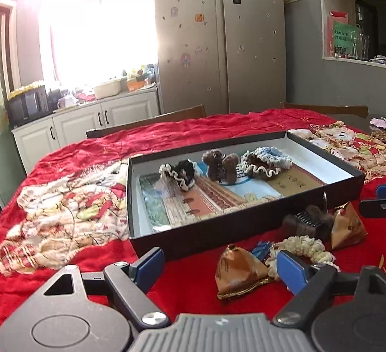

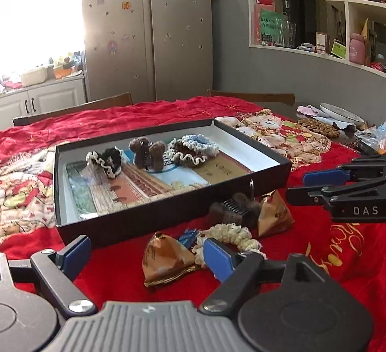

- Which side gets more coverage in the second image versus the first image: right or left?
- Right.
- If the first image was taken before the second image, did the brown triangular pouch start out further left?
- No.
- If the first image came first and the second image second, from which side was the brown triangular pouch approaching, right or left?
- Right.
